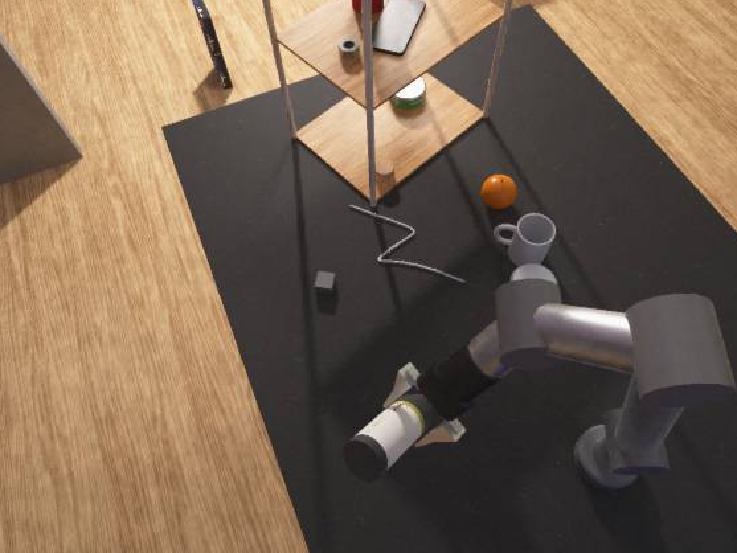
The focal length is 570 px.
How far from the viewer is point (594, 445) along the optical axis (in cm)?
89.2

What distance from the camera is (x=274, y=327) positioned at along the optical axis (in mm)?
1044

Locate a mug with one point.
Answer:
[533, 233]

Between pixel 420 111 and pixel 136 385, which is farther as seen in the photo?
pixel 136 385

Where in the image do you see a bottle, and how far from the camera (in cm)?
(388, 437), 71.4 cm

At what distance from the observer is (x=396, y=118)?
49.77 inches

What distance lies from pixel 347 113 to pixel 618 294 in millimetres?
684

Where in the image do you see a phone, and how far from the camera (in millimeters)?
(397, 25), 1012 millimeters

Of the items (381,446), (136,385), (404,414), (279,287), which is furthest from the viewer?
(136,385)

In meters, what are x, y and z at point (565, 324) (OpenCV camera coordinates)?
(0.193, 0.047, 0.561)

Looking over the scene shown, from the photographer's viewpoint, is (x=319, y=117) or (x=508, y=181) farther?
(x=319, y=117)

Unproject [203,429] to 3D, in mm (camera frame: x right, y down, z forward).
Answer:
(-532, 490, 1833)

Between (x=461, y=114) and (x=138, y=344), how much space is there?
136.9 cm

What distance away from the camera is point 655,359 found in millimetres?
475

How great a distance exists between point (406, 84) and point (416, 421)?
0.55 m

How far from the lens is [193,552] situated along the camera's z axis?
1.67 meters

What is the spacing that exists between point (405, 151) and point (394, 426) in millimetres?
672

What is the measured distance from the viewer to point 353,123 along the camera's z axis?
49.62 inches

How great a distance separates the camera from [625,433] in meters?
0.71

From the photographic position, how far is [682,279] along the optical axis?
1.07 metres
